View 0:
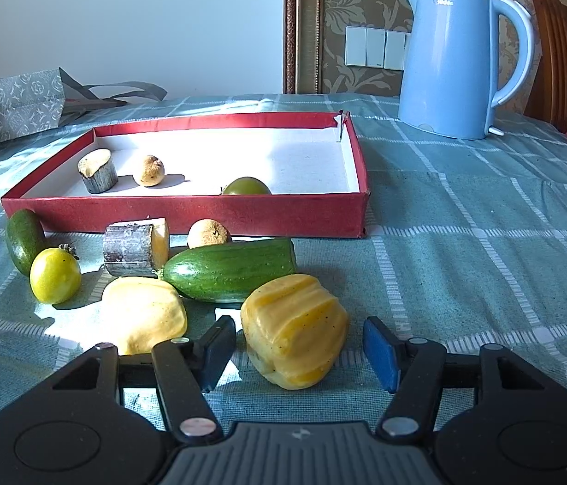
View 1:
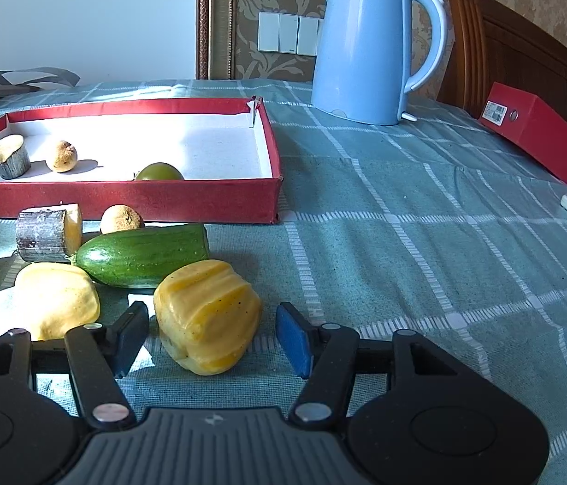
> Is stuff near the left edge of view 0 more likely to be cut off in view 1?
yes
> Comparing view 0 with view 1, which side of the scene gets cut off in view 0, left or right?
right
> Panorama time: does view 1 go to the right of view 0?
yes
